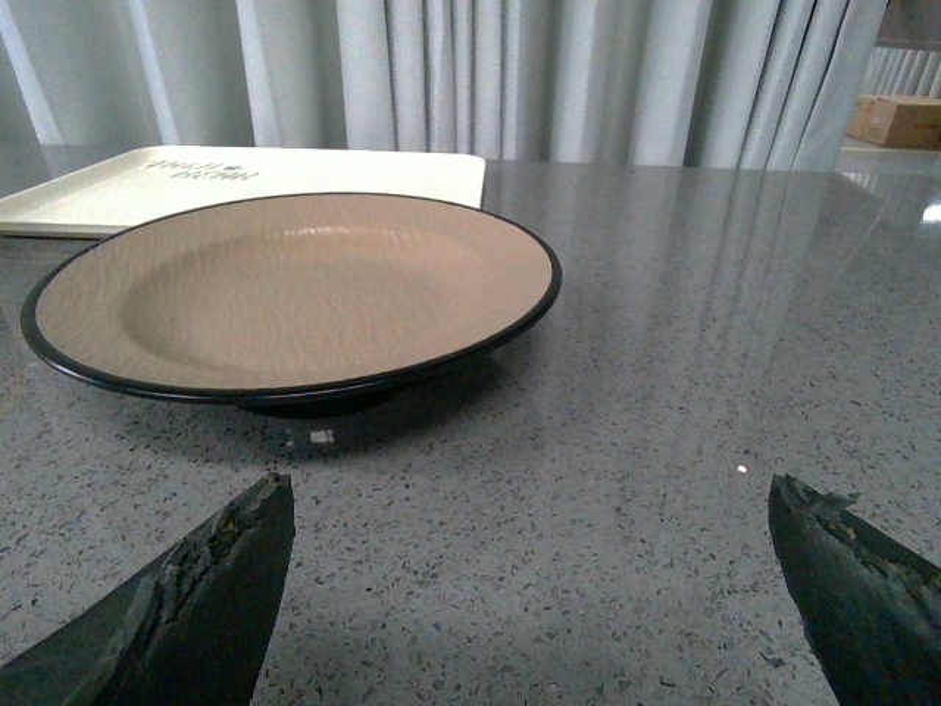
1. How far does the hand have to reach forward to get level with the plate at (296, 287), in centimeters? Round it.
Roughly 21 cm.
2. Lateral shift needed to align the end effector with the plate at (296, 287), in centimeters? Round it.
10 cm to the left.
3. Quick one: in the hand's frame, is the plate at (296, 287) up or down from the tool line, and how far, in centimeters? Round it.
5 cm down.
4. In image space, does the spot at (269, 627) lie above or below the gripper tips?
Below.
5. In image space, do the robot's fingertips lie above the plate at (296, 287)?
No.
